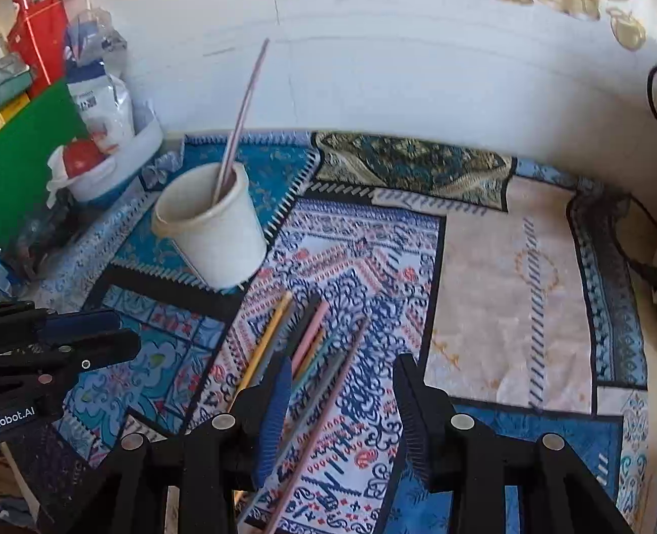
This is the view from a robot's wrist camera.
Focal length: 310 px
Question: what depth is pixel <439, 172> at
I need it in centimetres.
Answer: 36.7 centimetres

Question: how far is pixel <439, 172> from pixel <386, 224> in real life
I need it in centimetres.
Answer: 11.5 centimetres

Question: So is pixel <386, 224> further from the camera than 79 centimetres, would you say? Answer yes or no.
Answer: no

Question: Measure pixel <402, 144> to pixel <396, 253>, straight line. I need it in centimetres.
Answer: 13.5 centimetres

Question: Is pixel <462, 184> further back in the scene than pixel <396, 253>? Answer yes or no.
Answer: yes

Question: Tell me the distance from the camera to pixel <581, 315>. I need it in centimetres.
Answer: 23.2 centimetres

Question: Could you estimate how far pixel <93, 259> is from the camera? I need it in centimetres.
Answer: 36.6 centimetres

